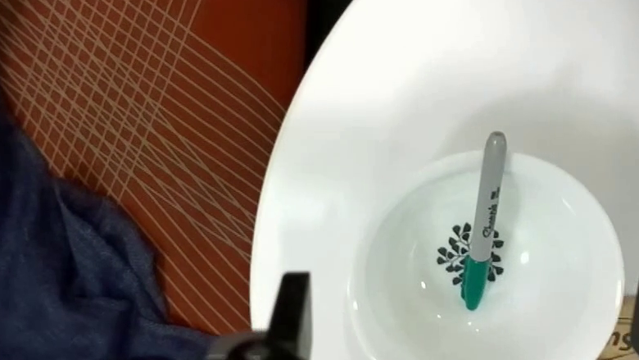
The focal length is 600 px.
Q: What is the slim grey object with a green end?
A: It is a Sharpie marker.
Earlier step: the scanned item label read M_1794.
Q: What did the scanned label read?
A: The scanned label read M_1794.
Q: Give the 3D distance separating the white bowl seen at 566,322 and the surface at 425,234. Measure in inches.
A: 3.8in
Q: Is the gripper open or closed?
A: The gripper appears to be open.
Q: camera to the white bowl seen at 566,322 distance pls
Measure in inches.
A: 13.0in
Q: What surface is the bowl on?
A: A white, round-edged table.
